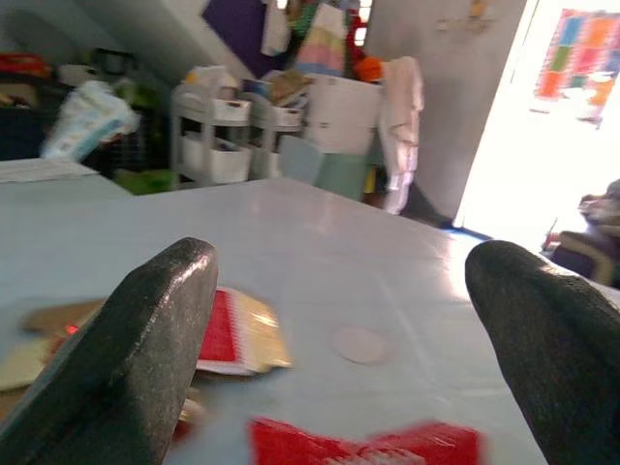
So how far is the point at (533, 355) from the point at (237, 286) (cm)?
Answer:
around 31.4 cm
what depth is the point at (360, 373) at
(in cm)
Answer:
around 28.0 cm
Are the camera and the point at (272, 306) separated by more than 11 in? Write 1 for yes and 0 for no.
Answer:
1
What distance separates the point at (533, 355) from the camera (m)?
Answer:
around 0.075 m
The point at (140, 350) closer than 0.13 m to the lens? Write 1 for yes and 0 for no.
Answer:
1
